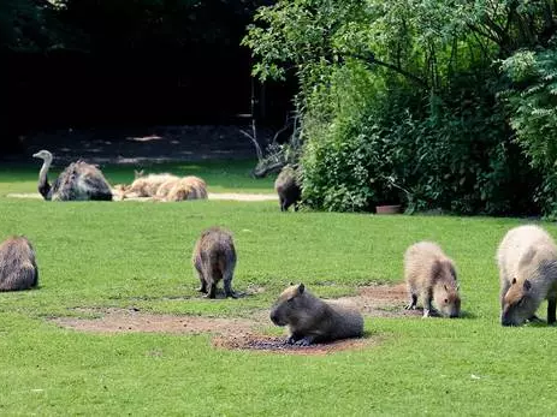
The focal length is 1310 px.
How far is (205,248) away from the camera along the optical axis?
1311cm

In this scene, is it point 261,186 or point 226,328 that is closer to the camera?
point 226,328

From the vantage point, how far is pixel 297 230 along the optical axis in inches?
772

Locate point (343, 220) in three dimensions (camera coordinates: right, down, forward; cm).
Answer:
(103, 19, 2091)

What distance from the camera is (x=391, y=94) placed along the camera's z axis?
23739mm

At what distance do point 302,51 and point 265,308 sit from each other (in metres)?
12.0

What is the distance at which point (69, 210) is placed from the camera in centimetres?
2241

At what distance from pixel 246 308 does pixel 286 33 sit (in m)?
11.7

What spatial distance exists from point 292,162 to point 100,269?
12067 millimetres

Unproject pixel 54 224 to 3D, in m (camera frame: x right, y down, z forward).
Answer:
(-3.44, 0.24, 20.27)

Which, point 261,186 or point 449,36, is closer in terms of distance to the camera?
point 449,36

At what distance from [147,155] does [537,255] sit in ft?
98.7

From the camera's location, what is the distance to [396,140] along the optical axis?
22911 mm

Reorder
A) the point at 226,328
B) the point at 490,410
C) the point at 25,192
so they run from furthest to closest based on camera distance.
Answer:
the point at 25,192 → the point at 226,328 → the point at 490,410

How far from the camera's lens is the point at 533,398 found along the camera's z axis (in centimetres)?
845

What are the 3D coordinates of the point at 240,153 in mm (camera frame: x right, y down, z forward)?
(-1215, -1747, 41490)

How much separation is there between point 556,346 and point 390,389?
1958 millimetres

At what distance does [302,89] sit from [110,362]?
51.6ft

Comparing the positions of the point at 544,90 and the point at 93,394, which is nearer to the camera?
the point at 93,394

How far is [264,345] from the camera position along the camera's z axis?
10.5m

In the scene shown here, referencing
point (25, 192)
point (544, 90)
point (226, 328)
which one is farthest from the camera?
point (25, 192)

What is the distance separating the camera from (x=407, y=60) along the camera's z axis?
23.8m

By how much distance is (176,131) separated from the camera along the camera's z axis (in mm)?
44335
